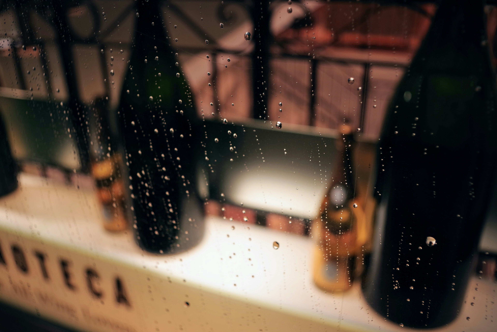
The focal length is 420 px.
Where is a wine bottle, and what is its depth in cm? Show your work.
Position in the image: (339, 223)
Edge pixels: (333, 290), (346, 125)
Apparent span = √((346 - 333)² + (290 - 125)²) = 166 px
Real span ≈ 29.0 cm
Depth = focal length · real span / apparent span = 420 · 29.0 / 166 = 73.4 cm
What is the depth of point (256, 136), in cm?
67.0
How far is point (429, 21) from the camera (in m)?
0.55
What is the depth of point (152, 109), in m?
0.79
